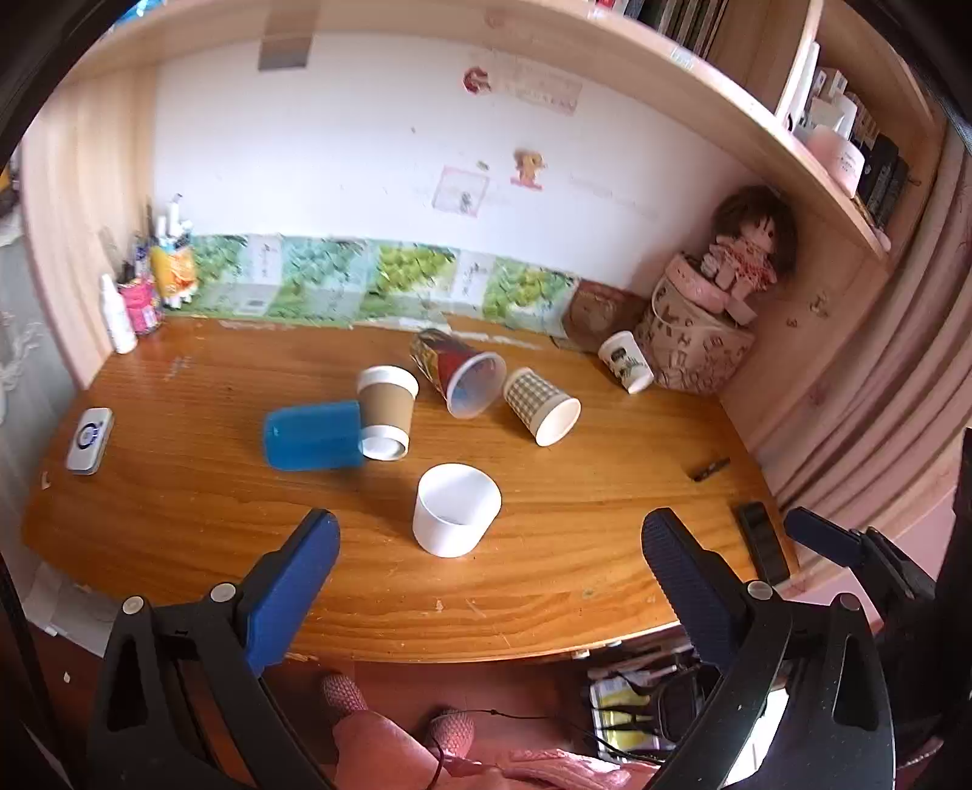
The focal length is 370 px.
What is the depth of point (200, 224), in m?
0.443
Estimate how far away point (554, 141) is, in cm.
44.5
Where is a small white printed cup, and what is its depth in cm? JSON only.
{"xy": [626, 362], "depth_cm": 58.0}
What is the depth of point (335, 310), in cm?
55.3
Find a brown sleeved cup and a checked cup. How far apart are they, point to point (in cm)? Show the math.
Brown sleeved cup: at (384, 414), depth ~ 37.1 cm
Checked cup: at (541, 406), depth ~ 43.8 cm
Gap in the image plane ~ 16.8 cm
Depth gap = 43.8 - 37.1 = 6.7 cm
Total distance = sqrt(gap in the image plane**2 + depth gap**2) = sqrt(16.8**2 + 6.7**2) = 18.1 cm
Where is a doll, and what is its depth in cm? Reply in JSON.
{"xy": [744, 261], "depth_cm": 49.6}
